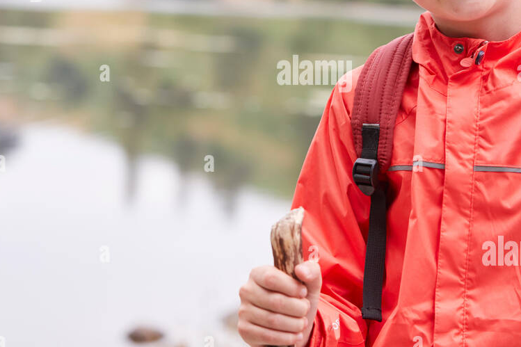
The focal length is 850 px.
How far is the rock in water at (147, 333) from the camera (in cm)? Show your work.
Edge pixels: (126, 335), (164, 335)
Real size ≈ 31.4 cm
Apparent size = 164 − 126 = 38 px
Depth = focal length × real size ÷ apparent size = 850 × 31.4 ÷ 38 = 702.4 cm
